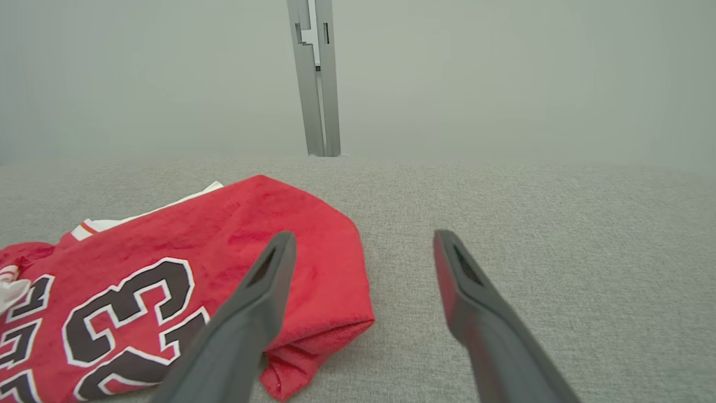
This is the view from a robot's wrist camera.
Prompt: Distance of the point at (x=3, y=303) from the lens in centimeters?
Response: 19.7 cm

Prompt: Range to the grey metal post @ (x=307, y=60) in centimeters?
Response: 69.2 cm

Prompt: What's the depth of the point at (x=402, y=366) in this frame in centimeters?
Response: 19.3 cm

